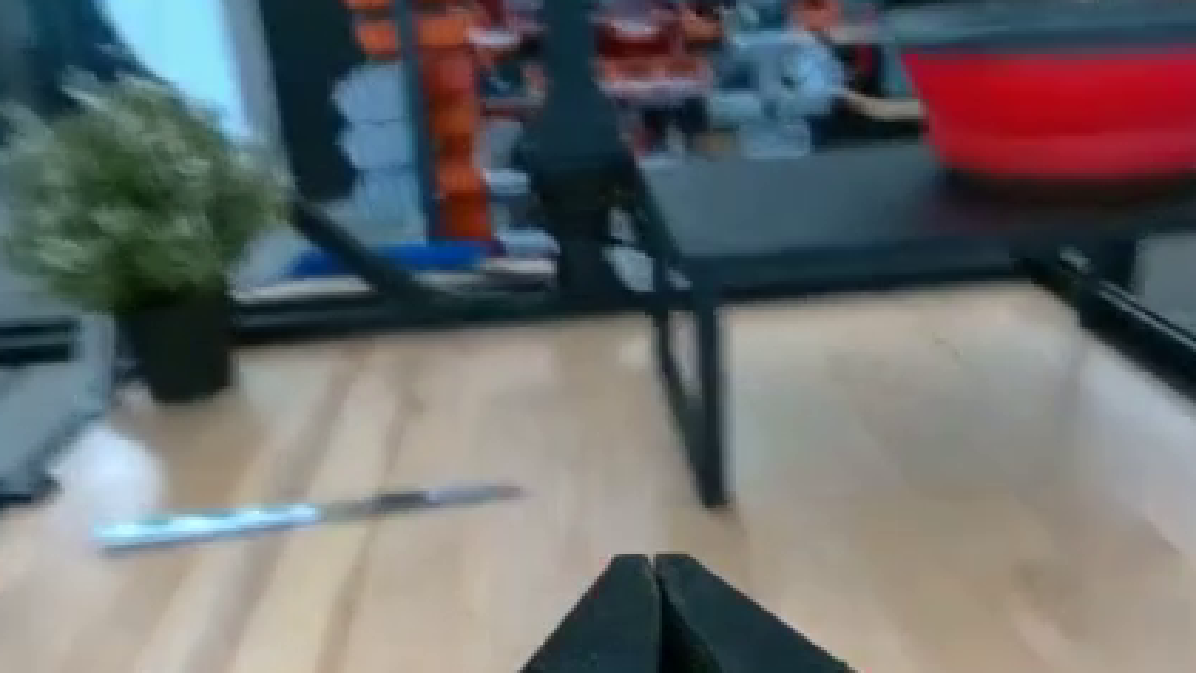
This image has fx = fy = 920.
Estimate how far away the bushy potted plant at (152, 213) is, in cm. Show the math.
Physical size ≈ 14.9 cm
Edge pixels: (70, 303), (226, 134)
Size in the image = √((226 − 70)² + (303 − 134)²) = 230 px
Distance = focal length × physical size / size in the image = 920 × 14.9 / 230 = 59.6 cm
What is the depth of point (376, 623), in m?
0.413
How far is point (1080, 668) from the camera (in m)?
0.351
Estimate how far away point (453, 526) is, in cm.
48.3
